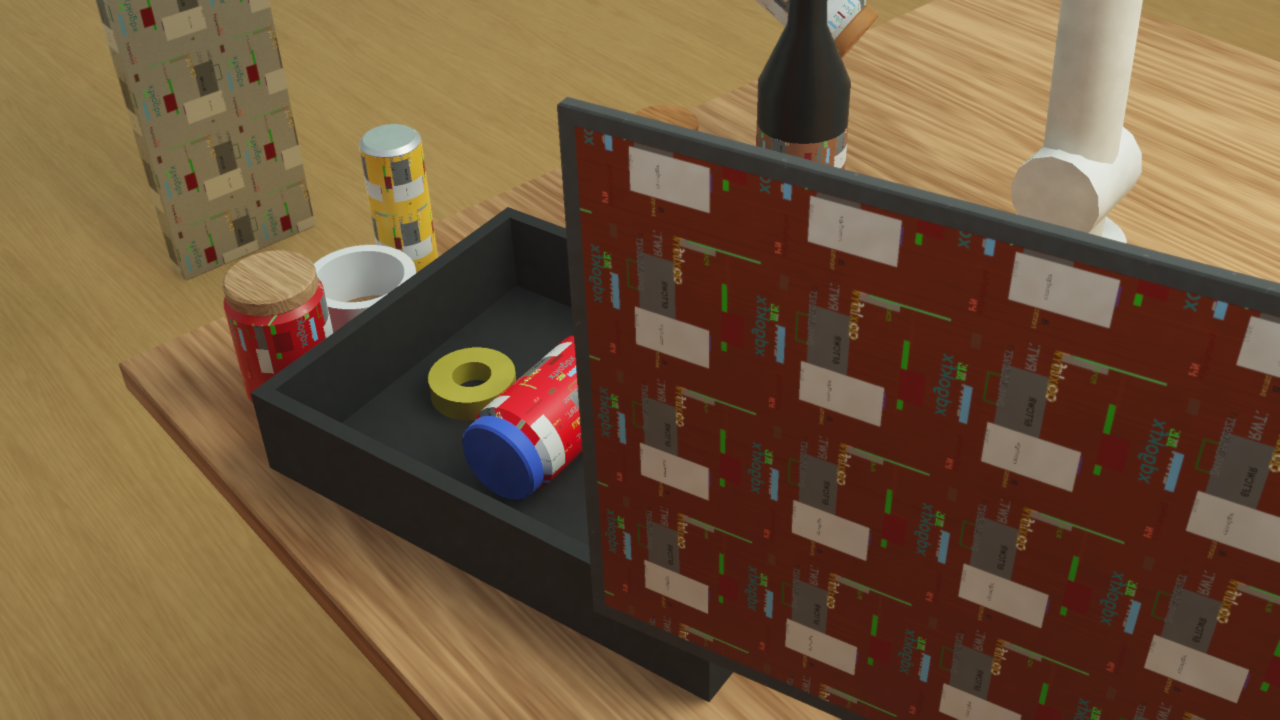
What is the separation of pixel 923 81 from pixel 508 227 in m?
0.568

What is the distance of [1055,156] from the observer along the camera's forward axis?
1.153 meters

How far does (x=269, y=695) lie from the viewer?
1778 mm

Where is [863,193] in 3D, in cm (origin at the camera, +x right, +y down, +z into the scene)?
(8.9, -6.6, 55.7)

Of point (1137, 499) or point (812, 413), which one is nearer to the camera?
point (1137, 499)

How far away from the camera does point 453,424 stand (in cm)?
110.5

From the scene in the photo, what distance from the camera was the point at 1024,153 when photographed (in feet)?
4.622

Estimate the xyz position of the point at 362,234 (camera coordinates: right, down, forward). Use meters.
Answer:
(-0.516, -0.233, 2.605)

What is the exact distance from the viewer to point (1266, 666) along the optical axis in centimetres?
58.5

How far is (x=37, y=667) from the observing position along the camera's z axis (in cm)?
182.4

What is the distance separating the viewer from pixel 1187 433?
541 mm

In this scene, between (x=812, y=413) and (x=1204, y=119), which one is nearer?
(x=812, y=413)

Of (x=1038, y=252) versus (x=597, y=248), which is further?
(x=597, y=248)

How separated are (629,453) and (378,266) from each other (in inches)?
22.34

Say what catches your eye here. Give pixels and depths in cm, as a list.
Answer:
- can (399, 191): 120.5 cm

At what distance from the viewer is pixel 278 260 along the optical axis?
3.591ft

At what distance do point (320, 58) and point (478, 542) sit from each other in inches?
96.38

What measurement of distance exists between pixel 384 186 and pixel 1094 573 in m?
0.765
